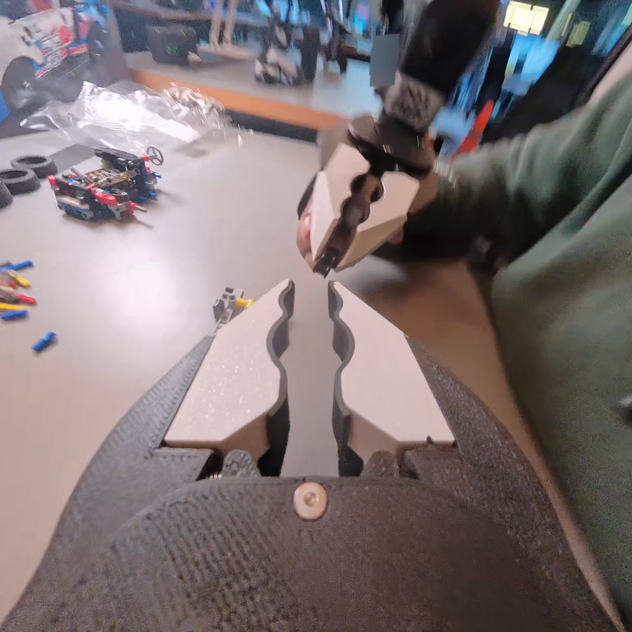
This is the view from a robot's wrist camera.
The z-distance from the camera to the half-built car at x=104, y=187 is 12.3 in.
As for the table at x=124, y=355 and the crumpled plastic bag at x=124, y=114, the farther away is the crumpled plastic bag.
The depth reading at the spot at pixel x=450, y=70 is 7.1 in.
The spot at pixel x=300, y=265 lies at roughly 12.7 in from the camera.
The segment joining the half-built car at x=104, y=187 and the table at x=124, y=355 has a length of 8.9 in.
